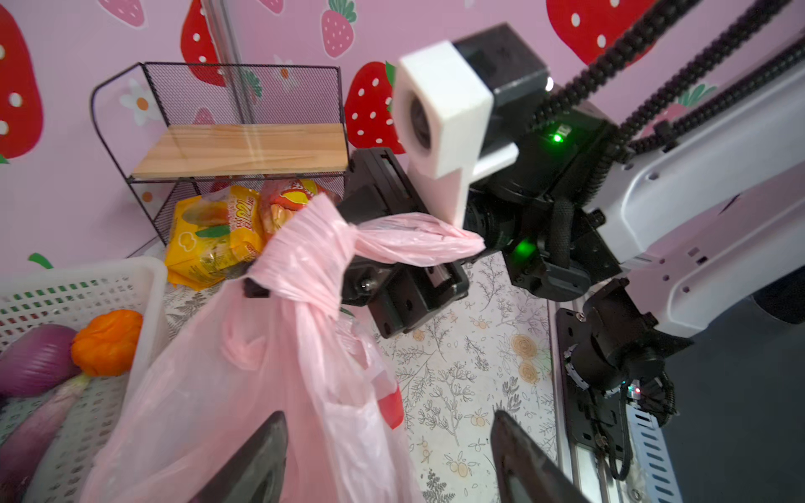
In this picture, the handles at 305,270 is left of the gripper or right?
left
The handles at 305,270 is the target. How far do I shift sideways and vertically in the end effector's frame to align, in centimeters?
left: 3.3 centimeters, then up: 3.5 centimeters
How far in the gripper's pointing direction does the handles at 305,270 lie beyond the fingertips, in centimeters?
around 3.9 centimeters
